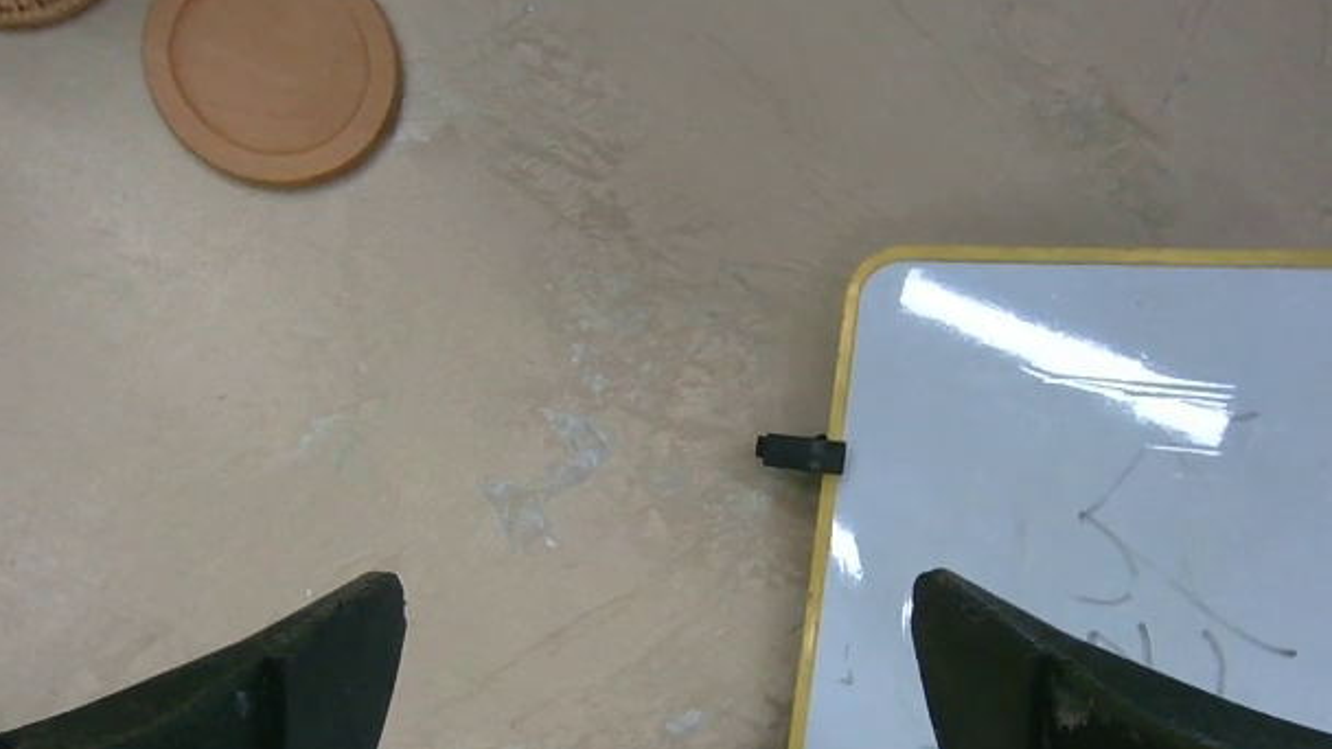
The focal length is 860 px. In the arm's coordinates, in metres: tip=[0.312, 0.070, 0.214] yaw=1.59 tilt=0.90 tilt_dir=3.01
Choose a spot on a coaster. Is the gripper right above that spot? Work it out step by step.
Coaster: at (270, 62)
Spot straight below the gripper: (570, 532)
Gap right in the image ≈ -0.112 m
Gap up in the image ≈ 0.178 m
Image right, in the arm's axes = (cos(yaw), sin(yaw)) = (cos(1.59), sin(1.59)) = (-0.019, 1.000)
Image up, in the arm's axes = (-sin(yaw), cos(yaw)) = (-1.000, -0.019)
Move = gap right · image right + gap up · image up = -0.112 · (-0.019, 1.000) + 0.178 · (-1.000, -0.019) = (-0.176, -0.115) m
Goal = tip + move = (0.312, 0.070) + (-0.176, -0.115) = (0.136, -0.045) m
Length of the move = √((-0.176)² + (-0.115)²) = 0.210 m
Lined up (within 0.02 m)? 0.210 ≥ 0.02, so no
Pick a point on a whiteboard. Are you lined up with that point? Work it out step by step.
Whiteboard: at (1109, 441)
Spot straight below the gripper: (570, 532)
Gap right in the image ≈ 0.183 m
Gap up in the image ≈ 0.032 m
Image right, in the arm's axes = (cos(yaw), sin(yaw)) = (cos(1.59), sin(1.59)) = (-0.019, 1.000)
Image up, in the arm's axes = (-sin(yaw), cos(yaw)) = (-1.000, -0.019)
Move = gap right · image right + gap up · image up = 0.183 · (-0.019, 1.000) + 0.032 · (-1.000, -0.019) = (-0.035, 0.182) m
Goal = tip + move = (0.312, 0.070) + (-0.035, 0.182) = (0.277, 0.252) m
Length of the move = √((-0.035)² + 0.182²) = 0.185 m
Lined up (within 0.02 m)? 0.185 ≥ 0.02, so no
